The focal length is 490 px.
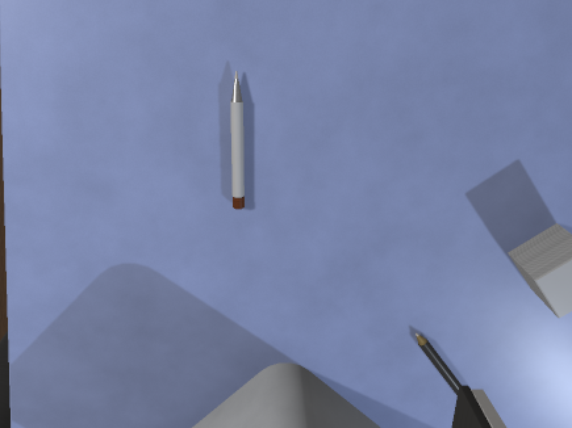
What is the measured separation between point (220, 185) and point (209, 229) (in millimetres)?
35

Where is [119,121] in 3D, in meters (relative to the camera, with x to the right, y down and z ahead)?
(-0.111, -0.062, 0.324)

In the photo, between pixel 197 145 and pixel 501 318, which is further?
pixel 501 318

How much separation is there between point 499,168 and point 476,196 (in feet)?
0.080

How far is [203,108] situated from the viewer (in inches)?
12.75

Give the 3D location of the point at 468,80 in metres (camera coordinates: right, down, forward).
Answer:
(0.120, -0.088, 0.326)

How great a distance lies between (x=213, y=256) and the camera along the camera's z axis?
36.9 cm

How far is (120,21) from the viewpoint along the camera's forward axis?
29.9 centimetres

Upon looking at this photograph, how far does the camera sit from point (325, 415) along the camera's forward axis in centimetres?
38.5

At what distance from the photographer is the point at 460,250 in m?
0.378

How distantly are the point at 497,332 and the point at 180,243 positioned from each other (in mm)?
266

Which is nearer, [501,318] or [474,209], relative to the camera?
[474,209]

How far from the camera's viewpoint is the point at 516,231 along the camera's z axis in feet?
1.227

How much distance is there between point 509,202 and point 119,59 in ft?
0.946

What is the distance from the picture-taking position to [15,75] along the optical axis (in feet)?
1.013

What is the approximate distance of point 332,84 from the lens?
322 millimetres
